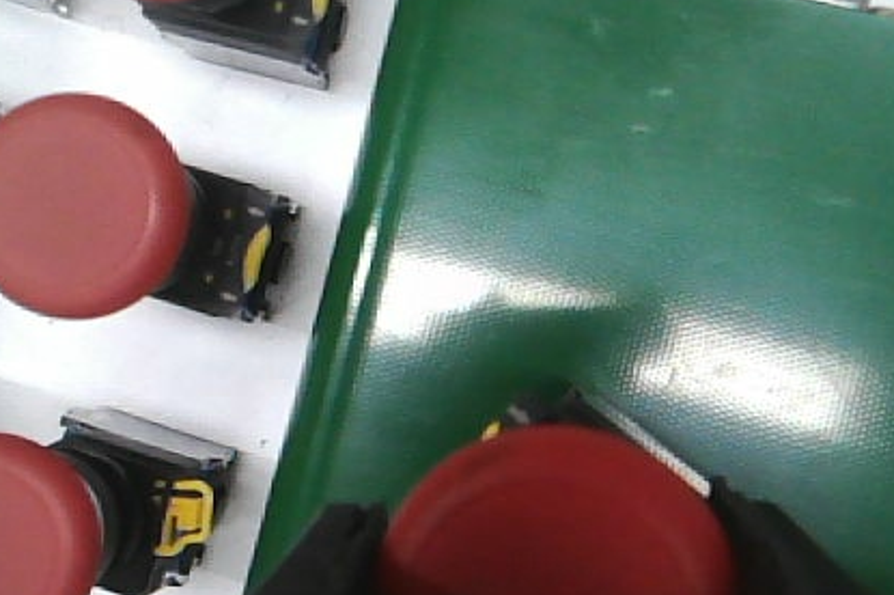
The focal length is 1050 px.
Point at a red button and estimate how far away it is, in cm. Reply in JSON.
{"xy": [74, 208], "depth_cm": 17.5}
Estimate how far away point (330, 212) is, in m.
0.247
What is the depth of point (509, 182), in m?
0.178
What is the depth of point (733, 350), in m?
0.177
